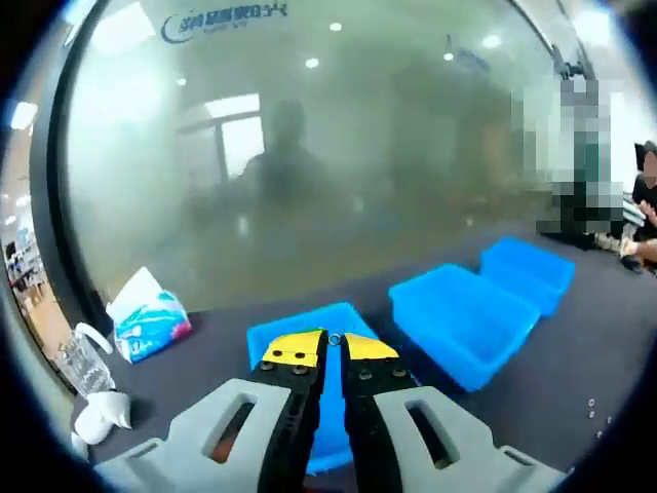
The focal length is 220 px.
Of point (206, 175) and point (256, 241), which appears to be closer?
point (206, 175)

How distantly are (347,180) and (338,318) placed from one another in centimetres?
22.6

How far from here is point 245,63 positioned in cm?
23.9

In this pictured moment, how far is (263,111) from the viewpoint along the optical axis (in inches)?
10.91

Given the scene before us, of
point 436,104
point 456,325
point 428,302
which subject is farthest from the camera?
point 436,104

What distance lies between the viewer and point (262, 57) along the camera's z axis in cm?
24.3

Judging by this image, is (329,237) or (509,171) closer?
(329,237)

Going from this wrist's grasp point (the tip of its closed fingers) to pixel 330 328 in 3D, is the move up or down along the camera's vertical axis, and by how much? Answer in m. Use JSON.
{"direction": "down", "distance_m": 0.045}

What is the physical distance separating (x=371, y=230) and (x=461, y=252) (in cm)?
22.6

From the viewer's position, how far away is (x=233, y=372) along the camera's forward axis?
203 mm

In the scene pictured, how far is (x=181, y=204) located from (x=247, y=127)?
15.7cm

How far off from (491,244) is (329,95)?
48.7 centimetres

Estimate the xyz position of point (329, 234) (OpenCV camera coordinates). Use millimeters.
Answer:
(-10, -6, 373)

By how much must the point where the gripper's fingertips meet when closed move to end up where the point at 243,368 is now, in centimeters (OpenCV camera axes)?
(-10.6, 10.4, 8.5)

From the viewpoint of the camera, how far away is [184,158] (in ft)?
0.841

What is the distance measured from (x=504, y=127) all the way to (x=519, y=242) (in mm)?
418

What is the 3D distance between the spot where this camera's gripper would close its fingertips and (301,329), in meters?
0.107

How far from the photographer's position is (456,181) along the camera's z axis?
43.8 centimetres

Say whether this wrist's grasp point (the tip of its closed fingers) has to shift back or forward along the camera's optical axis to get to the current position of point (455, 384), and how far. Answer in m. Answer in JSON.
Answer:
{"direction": "forward", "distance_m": 0.032}

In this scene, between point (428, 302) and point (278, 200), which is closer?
point (428, 302)

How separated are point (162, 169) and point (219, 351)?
0.282m

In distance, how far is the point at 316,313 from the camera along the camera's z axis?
0.227m

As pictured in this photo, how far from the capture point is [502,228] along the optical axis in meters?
0.524

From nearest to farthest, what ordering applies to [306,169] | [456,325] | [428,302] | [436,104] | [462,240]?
[456,325], [428,302], [306,169], [436,104], [462,240]

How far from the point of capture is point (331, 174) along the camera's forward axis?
0.342 m

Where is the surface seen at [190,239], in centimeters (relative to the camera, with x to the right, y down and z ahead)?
(-23.2, 0.2, 29.4)

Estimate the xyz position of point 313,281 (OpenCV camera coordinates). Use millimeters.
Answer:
(-39, 79, 388)
